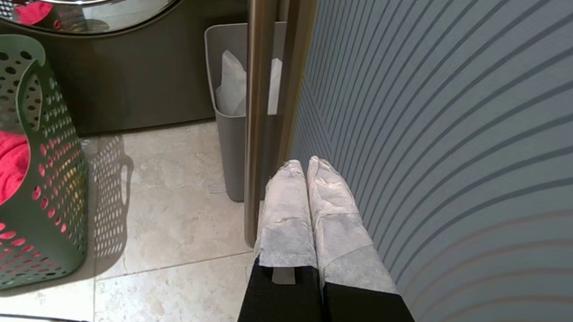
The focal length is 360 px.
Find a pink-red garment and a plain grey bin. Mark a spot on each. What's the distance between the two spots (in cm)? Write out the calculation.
Pink-red garment: at (32, 13), depth ≈ 63.3 cm
Plain grey bin: at (225, 37), depth ≈ 72.8 cm
Offset in the image plane ≈ 33.0 cm
Depth offset = 72.8 − 63.3 = 9.5 cm
Straight-line distance = √(offset in the image plane² + depth offset²) = √(33.0² + 9.5²) = 34.3 cm
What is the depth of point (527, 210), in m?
0.171
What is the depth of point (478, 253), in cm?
20.6
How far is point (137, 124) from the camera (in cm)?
89.7
